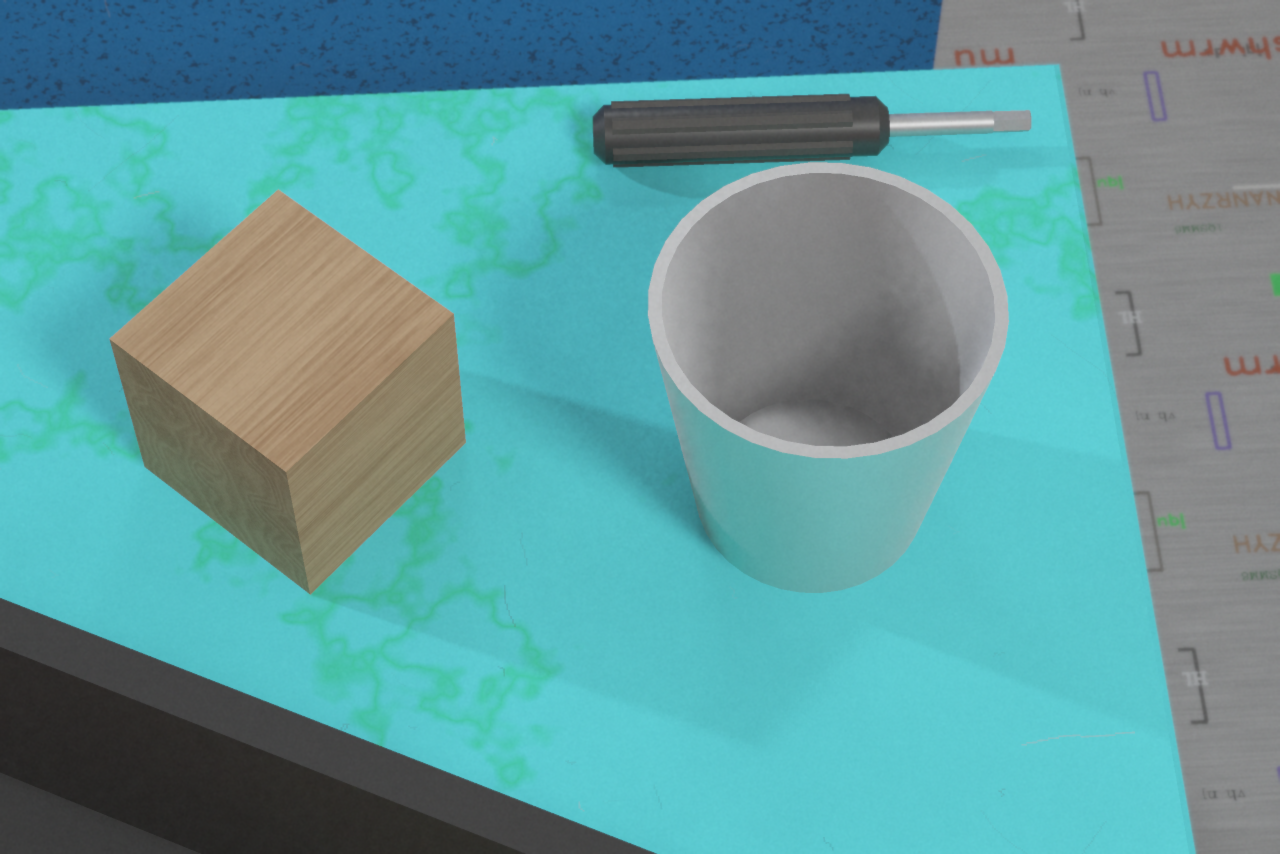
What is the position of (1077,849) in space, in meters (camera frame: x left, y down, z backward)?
(-0.099, 0.096, -0.653)

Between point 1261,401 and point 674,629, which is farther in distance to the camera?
point 1261,401

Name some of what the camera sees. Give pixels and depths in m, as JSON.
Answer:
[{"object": "cup", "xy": [823, 360], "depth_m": 0.703}, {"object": "screwdriver", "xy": [771, 129], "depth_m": 0.746}]

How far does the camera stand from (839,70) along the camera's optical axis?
3.590ft

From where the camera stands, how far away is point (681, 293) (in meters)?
0.655

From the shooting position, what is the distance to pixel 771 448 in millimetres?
616

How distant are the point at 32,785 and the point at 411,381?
0.126 meters

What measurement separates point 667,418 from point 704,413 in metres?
0.095

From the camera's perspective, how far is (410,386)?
66.8 cm

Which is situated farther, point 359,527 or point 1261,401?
point 1261,401

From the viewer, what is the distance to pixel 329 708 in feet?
2.206

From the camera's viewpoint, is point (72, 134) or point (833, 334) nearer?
point (833, 334)

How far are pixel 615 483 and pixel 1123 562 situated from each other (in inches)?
4.89

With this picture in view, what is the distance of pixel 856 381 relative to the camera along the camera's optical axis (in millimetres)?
705

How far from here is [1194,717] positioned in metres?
1.685

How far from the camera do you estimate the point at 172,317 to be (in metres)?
0.664

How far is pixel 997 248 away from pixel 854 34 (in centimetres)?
34.8

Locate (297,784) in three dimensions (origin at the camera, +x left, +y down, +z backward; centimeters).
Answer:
(7.0, 7.3, -59.1)
